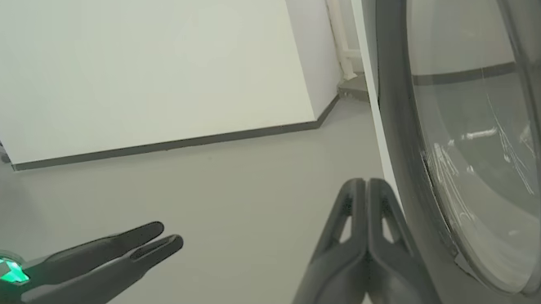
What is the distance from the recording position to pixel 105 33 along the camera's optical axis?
2.065m

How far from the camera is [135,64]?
2.071 meters

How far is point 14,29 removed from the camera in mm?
2397

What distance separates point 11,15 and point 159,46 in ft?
3.113

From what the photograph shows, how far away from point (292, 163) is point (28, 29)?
5.471 ft

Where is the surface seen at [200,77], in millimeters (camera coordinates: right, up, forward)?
(-319, 346, 1965)

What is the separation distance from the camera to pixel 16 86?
7.937ft

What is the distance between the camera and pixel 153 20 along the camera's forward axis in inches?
76.52

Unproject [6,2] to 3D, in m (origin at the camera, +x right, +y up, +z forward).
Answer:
(-1.338, 0.767, 2.329)

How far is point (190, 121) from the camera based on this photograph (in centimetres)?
208.8

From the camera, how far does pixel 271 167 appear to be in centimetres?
177.1

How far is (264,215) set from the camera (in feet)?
4.534

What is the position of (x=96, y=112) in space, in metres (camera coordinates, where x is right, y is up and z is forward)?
(-0.879, 0.201, 2.260)

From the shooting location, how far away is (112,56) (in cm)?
210.9
